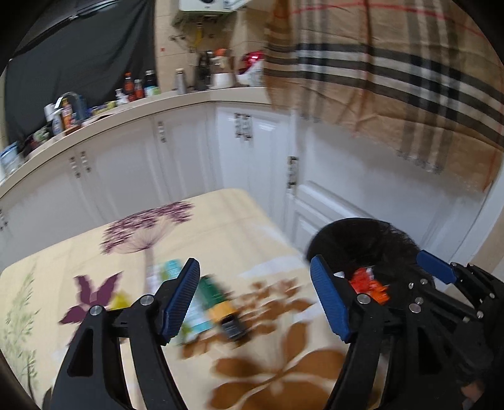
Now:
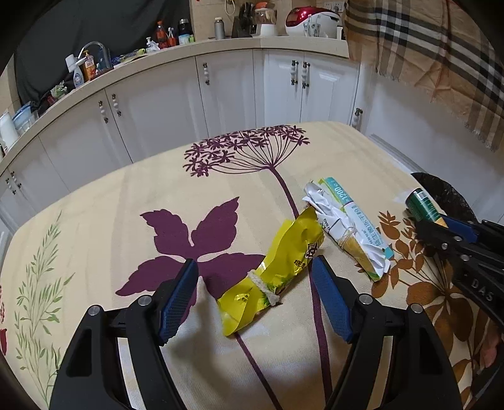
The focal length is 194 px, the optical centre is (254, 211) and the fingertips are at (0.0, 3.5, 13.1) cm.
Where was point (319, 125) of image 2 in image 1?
[210, 196]
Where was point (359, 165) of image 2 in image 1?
[221, 240]
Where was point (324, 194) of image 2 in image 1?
[158, 276]
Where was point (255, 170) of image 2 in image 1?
[136, 251]
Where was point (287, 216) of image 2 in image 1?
[139, 288]
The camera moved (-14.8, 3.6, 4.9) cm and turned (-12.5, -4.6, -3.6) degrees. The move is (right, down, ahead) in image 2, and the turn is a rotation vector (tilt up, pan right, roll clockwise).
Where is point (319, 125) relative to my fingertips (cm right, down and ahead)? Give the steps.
Same point in image 1: (210, 196)
Lens distortion: too large to triangulate
Depth by eye ≈ 26.9 cm
Right of the camera ≈ 10.1 cm
Down from the camera ≈ -13.5 cm
From the fingertips = (right, down, depth) − fingertips = (10.1, -13.5, 26.9) − (0.0, 3.5, 13.1) = (10.1, -17.0, 13.8) cm
Would the fingertips close on that exact spot? no
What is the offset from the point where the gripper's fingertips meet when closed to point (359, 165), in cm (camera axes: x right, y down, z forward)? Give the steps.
Same point in image 1: (221, 240)
Lens distortion: too large to triangulate
Depth by eye ≈ 20.1 cm
Right of the camera ≈ 12.4 cm
Down from the camera ≈ -5.5 cm
From the fingertips = (right, down, depth) − fingertips = (12.4, -5.5, 20.1) − (0.0, 3.5, 13.1) = (12.4, -9.0, 7.0) cm
Would the fingertips close on that exact spot? no
